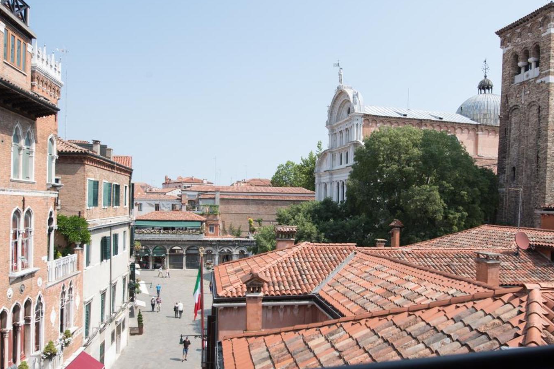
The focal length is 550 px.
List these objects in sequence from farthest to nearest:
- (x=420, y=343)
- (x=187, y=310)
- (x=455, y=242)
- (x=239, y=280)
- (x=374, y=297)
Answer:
(x=187, y=310) → (x=455, y=242) → (x=239, y=280) → (x=374, y=297) → (x=420, y=343)

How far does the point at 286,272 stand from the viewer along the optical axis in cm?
1181

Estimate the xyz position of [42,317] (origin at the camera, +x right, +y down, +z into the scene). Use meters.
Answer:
(-5.83, 3.31, 13.60)

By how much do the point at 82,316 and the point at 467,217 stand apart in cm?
1974

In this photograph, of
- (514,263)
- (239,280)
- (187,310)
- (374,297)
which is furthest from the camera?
(187,310)

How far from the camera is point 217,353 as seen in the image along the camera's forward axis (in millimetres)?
7824

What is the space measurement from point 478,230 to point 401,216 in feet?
23.2

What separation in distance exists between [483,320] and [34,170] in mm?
10686

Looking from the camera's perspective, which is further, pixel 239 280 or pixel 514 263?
pixel 514 263

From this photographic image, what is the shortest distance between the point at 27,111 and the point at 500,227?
1665 centimetres

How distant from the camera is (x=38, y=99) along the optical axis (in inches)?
468

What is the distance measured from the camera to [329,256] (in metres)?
13.1

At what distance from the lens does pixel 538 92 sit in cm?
3173

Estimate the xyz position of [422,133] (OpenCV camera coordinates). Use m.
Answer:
(8.06, -2.80, 30.17)

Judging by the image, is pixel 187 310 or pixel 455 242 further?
pixel 187 310

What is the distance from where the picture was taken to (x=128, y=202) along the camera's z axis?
25.0 meters

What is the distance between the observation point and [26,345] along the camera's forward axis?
12.8 metres

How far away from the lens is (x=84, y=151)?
56.4 ft

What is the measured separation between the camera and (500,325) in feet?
19.2

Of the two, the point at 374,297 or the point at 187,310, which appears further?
the point at 187,310

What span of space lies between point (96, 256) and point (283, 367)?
1423cm

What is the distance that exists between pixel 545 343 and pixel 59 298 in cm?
1303

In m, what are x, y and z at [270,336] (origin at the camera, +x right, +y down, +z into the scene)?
(-0.09, 2.14, 7.61)
